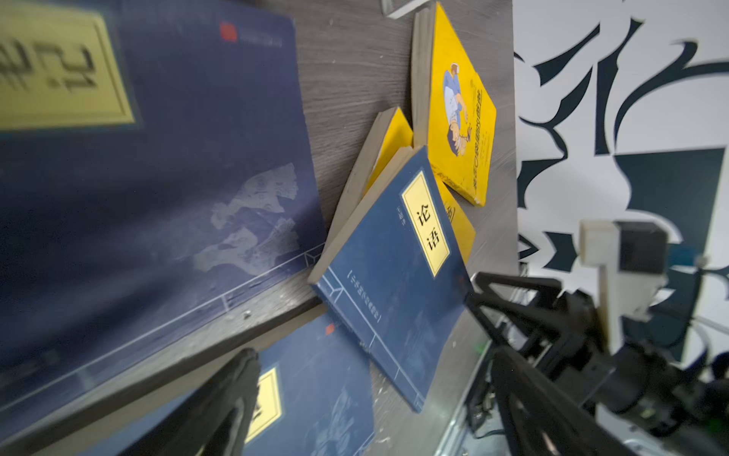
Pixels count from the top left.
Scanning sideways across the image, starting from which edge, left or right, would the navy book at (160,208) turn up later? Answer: Right.
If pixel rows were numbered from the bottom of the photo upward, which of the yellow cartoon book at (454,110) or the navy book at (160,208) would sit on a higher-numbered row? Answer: The yellow cartoon book.
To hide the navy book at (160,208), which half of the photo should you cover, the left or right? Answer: Left.
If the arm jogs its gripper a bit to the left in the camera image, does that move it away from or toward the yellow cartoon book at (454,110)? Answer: Away from.
